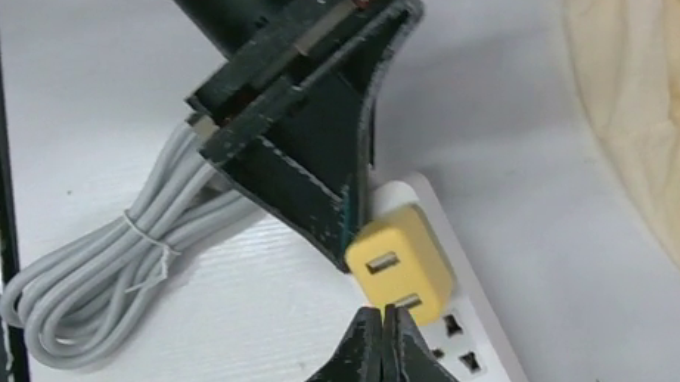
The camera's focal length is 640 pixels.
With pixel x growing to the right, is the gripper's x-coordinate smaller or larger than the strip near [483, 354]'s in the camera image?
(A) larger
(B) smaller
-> (B)
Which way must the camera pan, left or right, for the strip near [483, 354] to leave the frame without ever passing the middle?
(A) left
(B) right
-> (A)
